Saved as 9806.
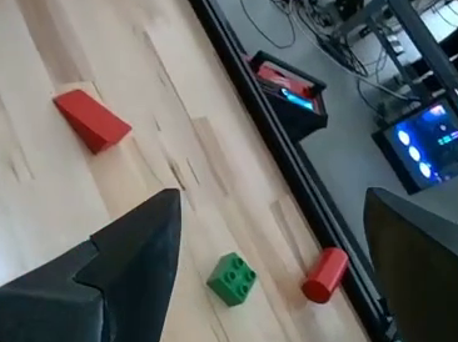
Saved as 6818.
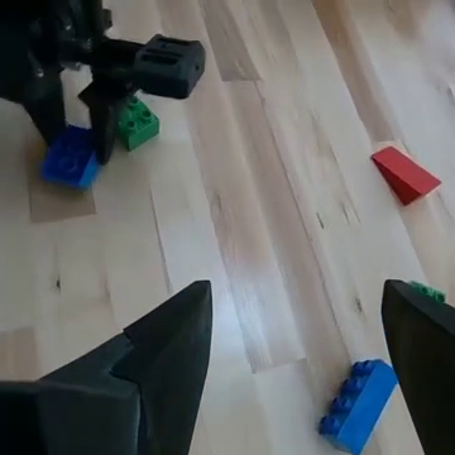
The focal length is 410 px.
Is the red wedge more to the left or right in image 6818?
right
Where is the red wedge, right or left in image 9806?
left
